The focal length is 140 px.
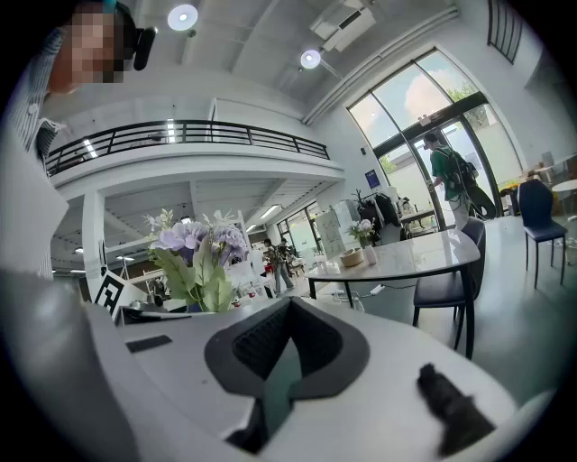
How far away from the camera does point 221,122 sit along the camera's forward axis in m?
2.244

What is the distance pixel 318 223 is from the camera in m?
4.643

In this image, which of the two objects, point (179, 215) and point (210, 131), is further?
point (179, 215)

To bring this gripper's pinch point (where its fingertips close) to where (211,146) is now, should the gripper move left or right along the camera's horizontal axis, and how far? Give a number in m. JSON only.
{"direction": "left", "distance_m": 1.248}

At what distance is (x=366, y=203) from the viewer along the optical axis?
3.327m

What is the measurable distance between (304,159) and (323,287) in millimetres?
2903

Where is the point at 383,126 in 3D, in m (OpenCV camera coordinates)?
(2.714, -3.039, 2.932)

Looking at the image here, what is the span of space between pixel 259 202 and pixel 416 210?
4.347 metres

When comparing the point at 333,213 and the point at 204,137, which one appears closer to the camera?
the point at 204,137

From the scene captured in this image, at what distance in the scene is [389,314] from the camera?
111.4cm

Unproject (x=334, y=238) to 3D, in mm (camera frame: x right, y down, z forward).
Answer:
(1422, 258, 4246)

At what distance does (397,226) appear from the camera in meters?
2.945

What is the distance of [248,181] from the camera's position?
309.3 cm

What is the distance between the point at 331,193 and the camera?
14.721 ft

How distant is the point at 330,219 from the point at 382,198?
1.685 m

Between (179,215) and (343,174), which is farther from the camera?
(343,174)

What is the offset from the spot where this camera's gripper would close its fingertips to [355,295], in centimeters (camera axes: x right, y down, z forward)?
(98.5, 92.5, 171.7)

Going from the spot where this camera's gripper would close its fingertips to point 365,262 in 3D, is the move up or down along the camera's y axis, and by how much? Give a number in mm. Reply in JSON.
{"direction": "down", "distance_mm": 183}

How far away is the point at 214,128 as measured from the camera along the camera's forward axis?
7.236 feet

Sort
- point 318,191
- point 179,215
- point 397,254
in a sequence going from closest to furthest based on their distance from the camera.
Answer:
point 397,254 < point 179,215 < point 318,191

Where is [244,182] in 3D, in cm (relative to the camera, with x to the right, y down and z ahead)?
(-110.0, -114.9, 306.4)

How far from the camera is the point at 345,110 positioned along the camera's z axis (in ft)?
11.256

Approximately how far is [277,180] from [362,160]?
262.0 centimetres

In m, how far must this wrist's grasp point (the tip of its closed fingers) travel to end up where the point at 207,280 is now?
0.136

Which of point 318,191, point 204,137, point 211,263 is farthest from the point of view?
point 318,191

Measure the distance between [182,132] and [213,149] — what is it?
1027mm

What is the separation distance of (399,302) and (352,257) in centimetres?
103.1
